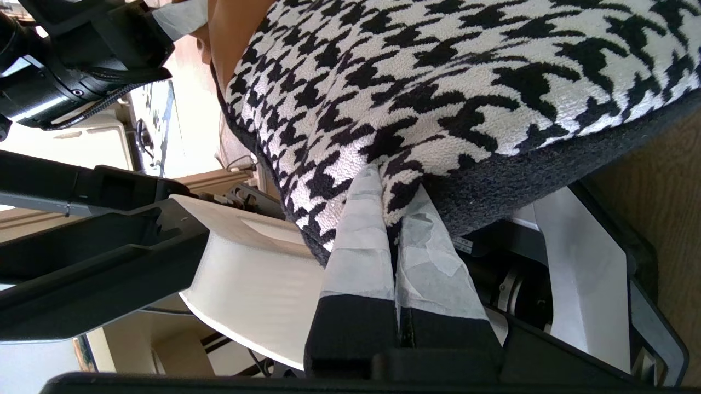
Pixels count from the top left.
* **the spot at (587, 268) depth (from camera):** 41cm
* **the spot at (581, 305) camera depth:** 42cm
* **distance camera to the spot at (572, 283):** 42cm
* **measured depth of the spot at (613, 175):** 56cm
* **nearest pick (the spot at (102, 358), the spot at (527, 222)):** the spot at (527, 222)
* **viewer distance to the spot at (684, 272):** 52cm
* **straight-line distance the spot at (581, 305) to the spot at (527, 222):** 12cm
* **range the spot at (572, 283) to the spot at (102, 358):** 112cm
